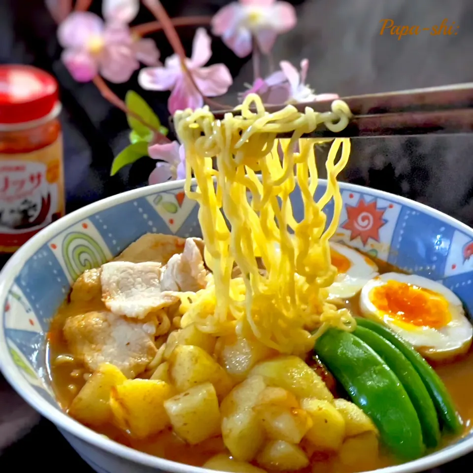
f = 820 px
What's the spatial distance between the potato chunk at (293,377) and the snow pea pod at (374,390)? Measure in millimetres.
approx. 35 millimetres

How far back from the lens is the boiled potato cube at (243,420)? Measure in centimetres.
approx. 32.1 centimetres

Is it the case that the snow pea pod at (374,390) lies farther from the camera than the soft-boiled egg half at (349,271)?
nope

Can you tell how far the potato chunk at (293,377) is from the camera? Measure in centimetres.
approx. 33.7 centimetres

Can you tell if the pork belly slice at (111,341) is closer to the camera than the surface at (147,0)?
yep

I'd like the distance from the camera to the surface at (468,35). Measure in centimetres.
approx. 57.0 centimetres

